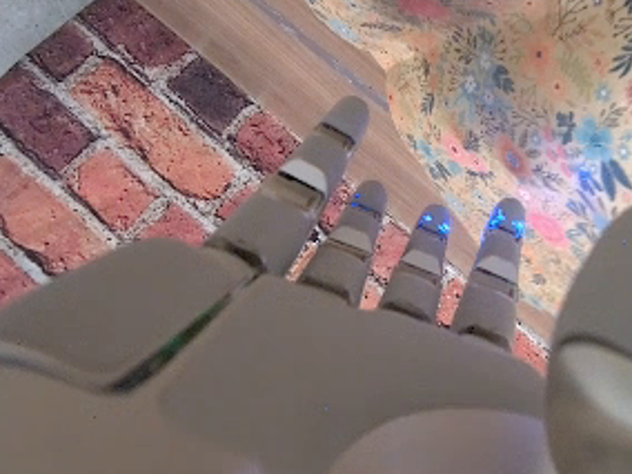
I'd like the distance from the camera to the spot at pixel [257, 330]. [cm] Maybe 7.4 centimeters.
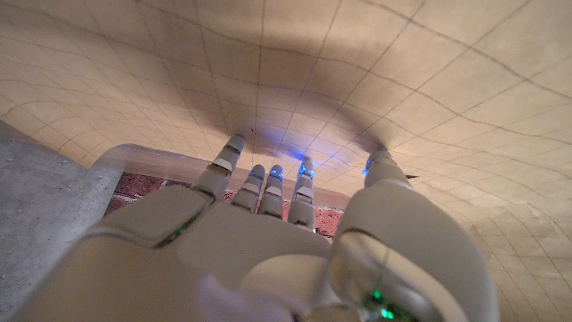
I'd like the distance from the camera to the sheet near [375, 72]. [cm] Maybe 7.8 centimeters.
